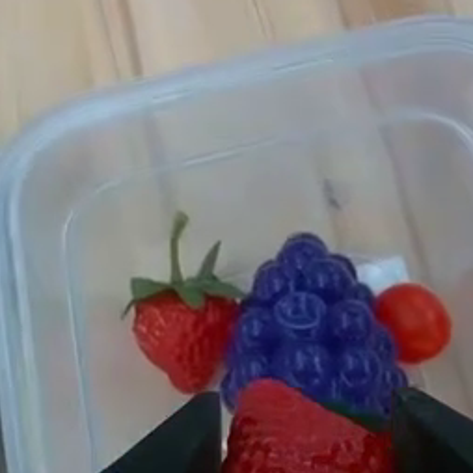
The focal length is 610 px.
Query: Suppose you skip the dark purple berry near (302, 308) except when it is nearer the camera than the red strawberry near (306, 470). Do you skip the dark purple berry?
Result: yes
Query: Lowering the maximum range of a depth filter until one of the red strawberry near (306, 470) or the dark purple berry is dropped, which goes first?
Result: the dark purple berry
